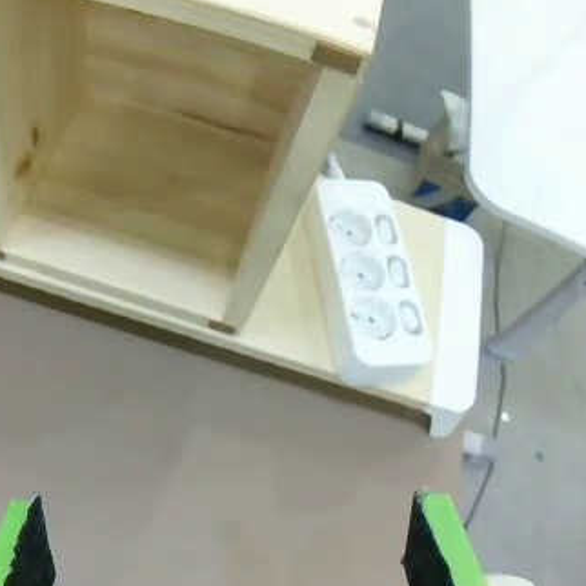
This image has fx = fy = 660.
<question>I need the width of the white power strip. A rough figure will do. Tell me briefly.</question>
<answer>The white power strip measures 0.08 metres across.</answer>
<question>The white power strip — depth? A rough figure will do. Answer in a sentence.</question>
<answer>As far as I can tell, the white power strip is 0.50 metres from the camera.</answer>
